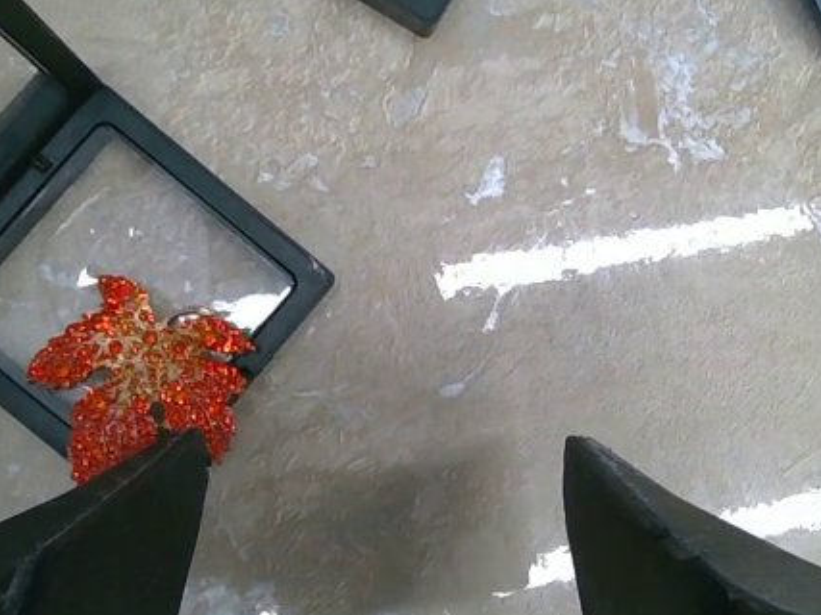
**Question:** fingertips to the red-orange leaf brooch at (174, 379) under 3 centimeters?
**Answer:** no

